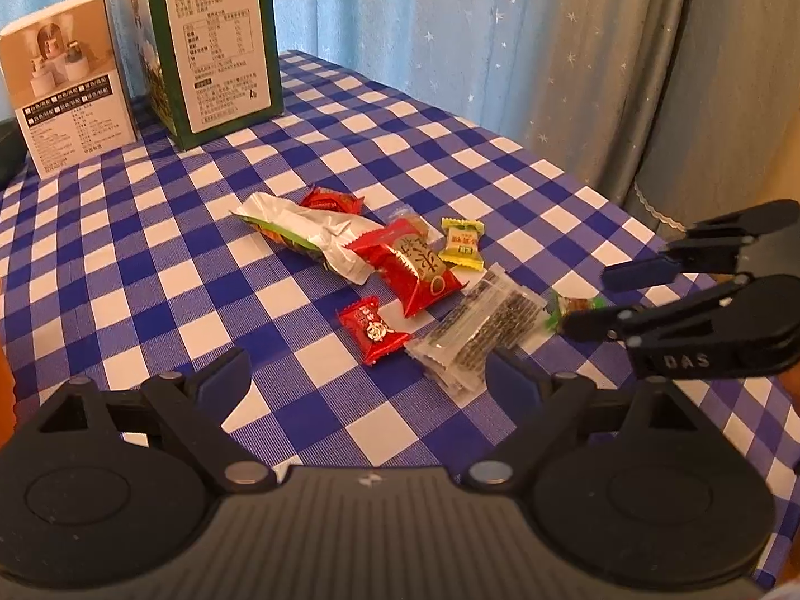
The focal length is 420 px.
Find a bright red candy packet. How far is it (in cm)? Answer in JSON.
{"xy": [419, 277], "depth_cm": 24.1}
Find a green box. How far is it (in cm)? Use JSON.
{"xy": [201, 4], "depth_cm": 31.5}
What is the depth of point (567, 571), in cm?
3.7
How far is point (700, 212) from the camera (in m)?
0.887
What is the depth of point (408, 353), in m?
0.231
